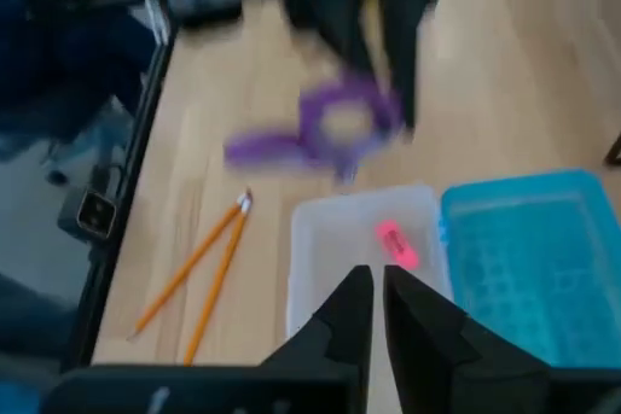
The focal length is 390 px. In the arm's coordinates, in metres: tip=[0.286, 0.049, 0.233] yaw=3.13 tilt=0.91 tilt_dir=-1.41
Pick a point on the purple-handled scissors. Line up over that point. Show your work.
Purple-handled scissors: pixel (302, 149)
Spot straight below the gripper: (414, 387)
Error right in the image ≈ -0.028 m
Error up in the image ≈ 0.064 m
Image right, in the arm's axes = (cos(yaw), sin(yaw)) = (cos(3.13), sin(3.13)) = (-1.000, 0.012)
Image up, in the arm's axes = (-sin(yaw), cos(yaw)) = (-0.012, -1.000)
Move = error right × image right + error up × image up = -0.028 × (-1.000, 0.012) + 0.064 × (-0.012, -1.000) = (0.027, -0.064) m
Goal = tip + move = (0.286, 0.049) + (0.027, -0.064) = (0.313, -0.015) m
Length of the move = √(0.027² + (-0.064)²) = 0.069 m
Already lined up (within 0.02 m)? 0.069 ≥ 0.02, so no
